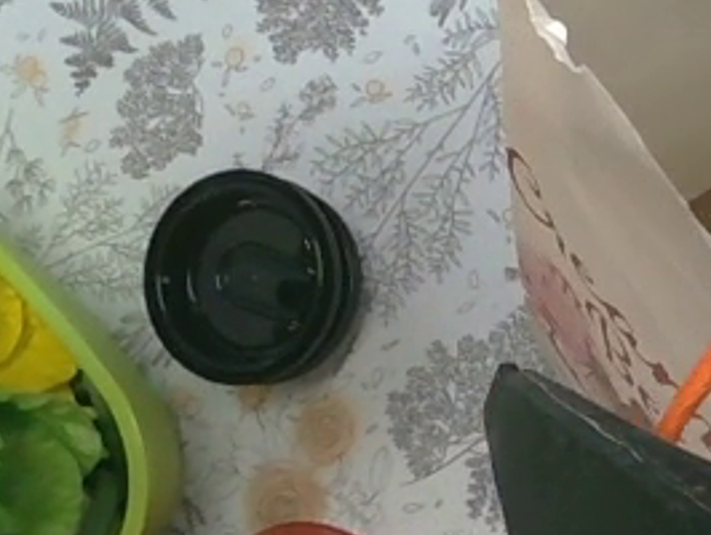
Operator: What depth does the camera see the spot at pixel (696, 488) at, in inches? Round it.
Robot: approximately 4 in
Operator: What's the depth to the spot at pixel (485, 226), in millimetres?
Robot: approximately 454 mm
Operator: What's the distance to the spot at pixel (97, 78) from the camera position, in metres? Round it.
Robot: approximately 0.52 m
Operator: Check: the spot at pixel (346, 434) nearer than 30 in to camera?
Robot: yes
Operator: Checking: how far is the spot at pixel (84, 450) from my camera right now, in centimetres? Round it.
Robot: approximately 41 cm
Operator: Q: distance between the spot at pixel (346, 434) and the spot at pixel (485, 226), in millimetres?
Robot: approximately 109 mm
